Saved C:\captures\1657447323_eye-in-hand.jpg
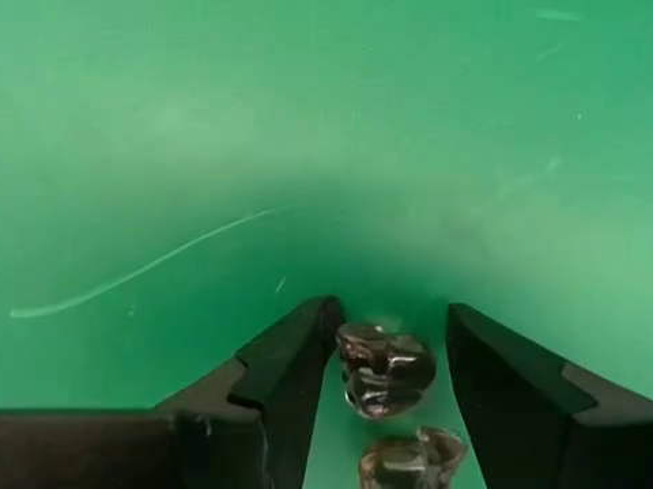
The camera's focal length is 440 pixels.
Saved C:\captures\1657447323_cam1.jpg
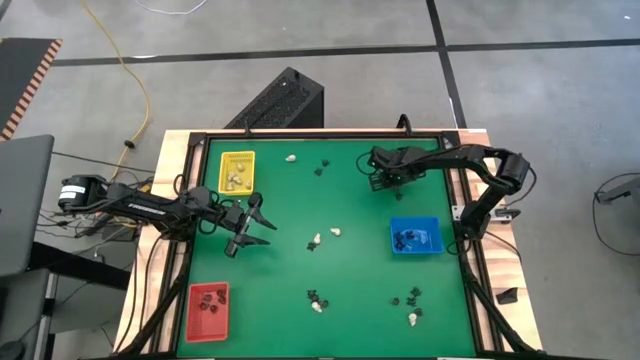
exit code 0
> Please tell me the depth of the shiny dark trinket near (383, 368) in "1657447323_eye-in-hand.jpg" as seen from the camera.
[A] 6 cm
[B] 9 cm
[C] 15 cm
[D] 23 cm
B
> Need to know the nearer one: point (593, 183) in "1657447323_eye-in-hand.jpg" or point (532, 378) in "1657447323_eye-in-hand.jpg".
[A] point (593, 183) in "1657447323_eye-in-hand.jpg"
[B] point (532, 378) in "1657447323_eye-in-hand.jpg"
B
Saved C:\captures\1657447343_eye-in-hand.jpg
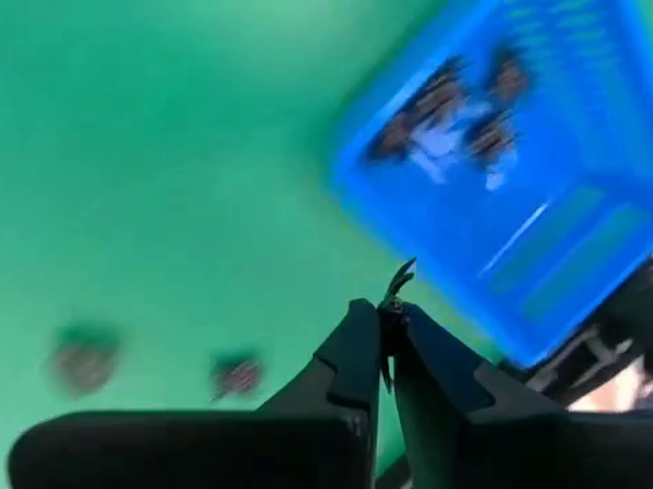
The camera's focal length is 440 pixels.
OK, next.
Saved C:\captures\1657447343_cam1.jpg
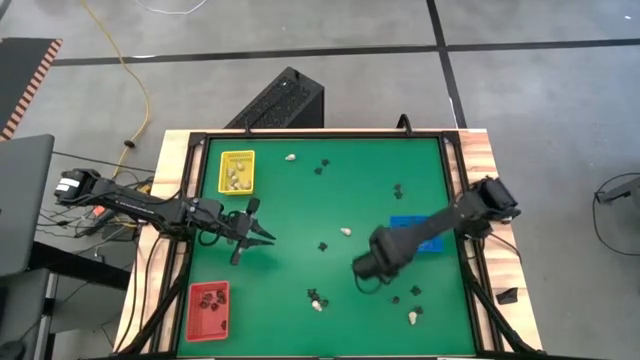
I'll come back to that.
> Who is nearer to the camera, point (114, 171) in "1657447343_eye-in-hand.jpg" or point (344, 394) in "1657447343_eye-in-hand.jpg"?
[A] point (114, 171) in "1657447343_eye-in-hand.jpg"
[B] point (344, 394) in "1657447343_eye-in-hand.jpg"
B
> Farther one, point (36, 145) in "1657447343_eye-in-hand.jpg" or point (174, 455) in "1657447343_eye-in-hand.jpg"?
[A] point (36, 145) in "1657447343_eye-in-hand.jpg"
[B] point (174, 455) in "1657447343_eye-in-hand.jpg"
A
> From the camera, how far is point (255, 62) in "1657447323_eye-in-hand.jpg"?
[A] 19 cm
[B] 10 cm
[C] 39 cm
B
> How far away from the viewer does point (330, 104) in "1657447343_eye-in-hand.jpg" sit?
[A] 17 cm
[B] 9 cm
A
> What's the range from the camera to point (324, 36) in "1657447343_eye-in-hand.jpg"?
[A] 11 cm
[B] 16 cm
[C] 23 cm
B
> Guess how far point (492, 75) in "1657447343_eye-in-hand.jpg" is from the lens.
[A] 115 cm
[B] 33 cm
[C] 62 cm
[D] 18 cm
D
